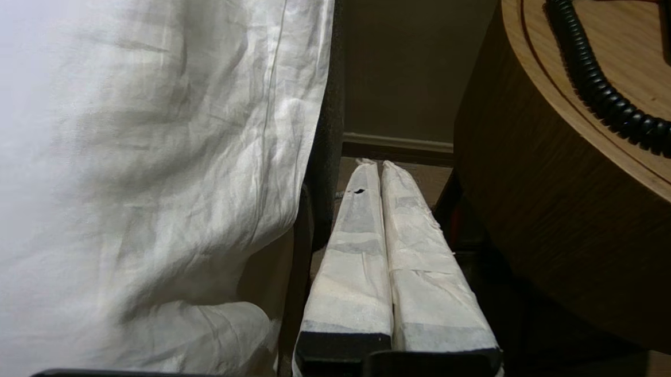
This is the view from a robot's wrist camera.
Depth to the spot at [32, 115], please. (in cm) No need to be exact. 15 centimetres.
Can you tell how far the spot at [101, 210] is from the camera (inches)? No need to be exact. 6 inches.
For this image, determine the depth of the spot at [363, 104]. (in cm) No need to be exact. 79 centimetres.
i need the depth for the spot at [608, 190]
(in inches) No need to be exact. 9 inches.
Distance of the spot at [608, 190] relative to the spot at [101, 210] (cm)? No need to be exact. 27 centimetres.
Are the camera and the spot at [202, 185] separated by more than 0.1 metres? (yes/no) Yes.
